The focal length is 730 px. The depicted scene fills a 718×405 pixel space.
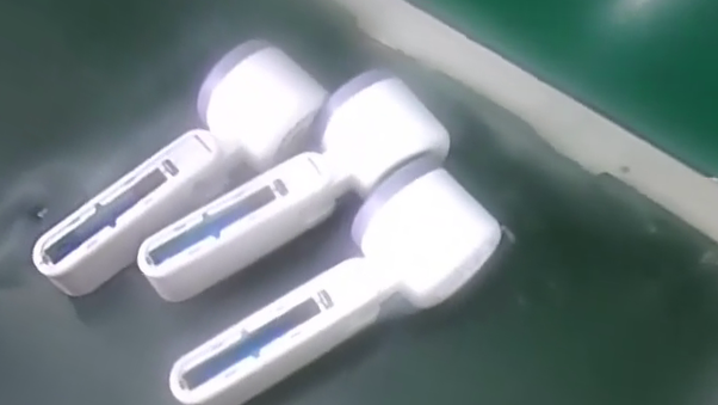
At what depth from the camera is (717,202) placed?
41.7 cm

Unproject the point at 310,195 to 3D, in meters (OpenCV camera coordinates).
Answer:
(-0.024, -0.004, 0.367)

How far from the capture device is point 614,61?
26.57 inches

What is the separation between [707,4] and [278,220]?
0.474 metres

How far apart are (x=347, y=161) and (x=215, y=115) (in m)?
0.075

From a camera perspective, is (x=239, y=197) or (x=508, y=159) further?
(x=508, y=159)

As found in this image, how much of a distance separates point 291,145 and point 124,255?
10.0 cm

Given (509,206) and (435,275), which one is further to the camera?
(509,206)

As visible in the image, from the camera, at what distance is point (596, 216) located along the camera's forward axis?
399 mm

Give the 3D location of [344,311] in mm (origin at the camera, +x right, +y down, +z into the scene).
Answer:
(-7, 49, 336)

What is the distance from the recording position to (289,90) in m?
0.371

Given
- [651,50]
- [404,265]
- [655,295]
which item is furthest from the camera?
[651,50]

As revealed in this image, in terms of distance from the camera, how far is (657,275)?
1.272ft

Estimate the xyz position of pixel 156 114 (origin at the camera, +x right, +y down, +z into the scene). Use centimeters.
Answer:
(-12.1, -5.3, 43.5)

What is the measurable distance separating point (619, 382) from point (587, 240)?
74 millimetres

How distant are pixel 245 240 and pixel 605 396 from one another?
0.195 meters

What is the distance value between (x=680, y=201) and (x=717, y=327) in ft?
0.248

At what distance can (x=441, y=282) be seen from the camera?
1.139 ft

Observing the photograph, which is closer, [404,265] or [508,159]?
[404,265]

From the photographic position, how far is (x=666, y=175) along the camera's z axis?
42.7 cm

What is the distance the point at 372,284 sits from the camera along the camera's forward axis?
0.341 meters

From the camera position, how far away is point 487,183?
40.0 cm

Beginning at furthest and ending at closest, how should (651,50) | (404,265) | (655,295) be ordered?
(651,50) > (655,295) > (404,265)
